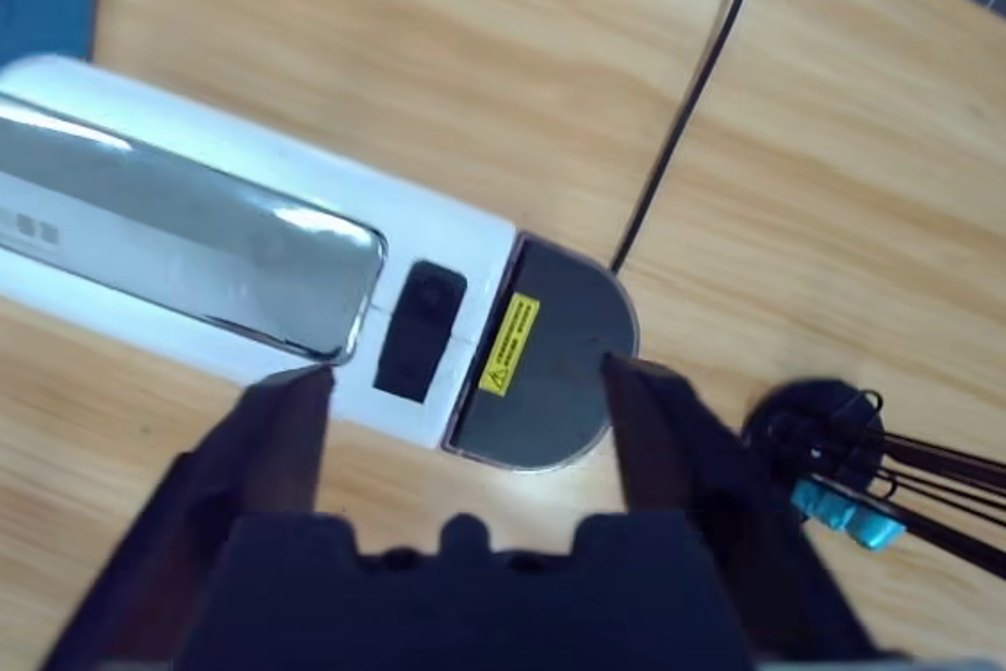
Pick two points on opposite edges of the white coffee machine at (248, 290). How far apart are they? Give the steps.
Real size ≈ 9.1 cm
Endpoints: (218, 374), (303, 143)
Size in pixels = sqrt((303 - 218)^2 + (374 - 143)^2) = 246 px
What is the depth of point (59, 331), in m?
0.40
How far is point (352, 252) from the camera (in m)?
0.18
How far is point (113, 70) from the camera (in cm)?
37.2
